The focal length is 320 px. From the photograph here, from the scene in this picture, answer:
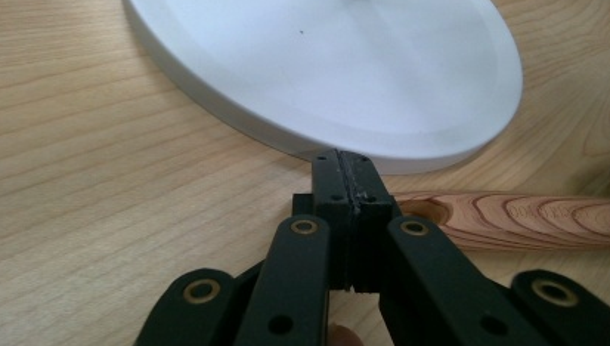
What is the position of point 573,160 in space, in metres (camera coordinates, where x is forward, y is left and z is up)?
(0.166, -0.141, 0.007)

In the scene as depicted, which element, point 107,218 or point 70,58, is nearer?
point 107,218

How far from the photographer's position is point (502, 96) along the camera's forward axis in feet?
0.507

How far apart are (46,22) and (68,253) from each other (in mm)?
86

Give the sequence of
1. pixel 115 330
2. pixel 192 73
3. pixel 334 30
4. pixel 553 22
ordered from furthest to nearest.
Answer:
pixel 553 22, pixel 334 30, pixel 192 73, pixel 115 330

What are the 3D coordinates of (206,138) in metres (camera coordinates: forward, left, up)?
(0.109, 0.034, 0.012)

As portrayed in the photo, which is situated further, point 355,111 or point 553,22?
point 553,22

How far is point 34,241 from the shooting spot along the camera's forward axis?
0.266 ft

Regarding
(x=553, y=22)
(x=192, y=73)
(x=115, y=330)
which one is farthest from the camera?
(x=553, y=22)

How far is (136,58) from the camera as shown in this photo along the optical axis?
0.382 feet

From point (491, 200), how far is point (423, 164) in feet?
0.086

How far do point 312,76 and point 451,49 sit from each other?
0.086m

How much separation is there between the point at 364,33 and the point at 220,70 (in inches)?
2.88

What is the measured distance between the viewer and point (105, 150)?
9.8 centimetres

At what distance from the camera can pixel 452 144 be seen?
12.8 cm

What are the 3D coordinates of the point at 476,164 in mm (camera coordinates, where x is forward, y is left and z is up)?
(142, -76, 4)

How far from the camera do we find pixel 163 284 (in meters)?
0.085

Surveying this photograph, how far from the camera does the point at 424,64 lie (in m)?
0.150

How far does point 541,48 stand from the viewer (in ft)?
0.717

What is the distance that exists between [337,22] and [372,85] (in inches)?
1.45

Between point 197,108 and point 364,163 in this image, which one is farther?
point 197,108

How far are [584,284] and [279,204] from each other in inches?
5.07

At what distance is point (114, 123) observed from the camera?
0.102 meters
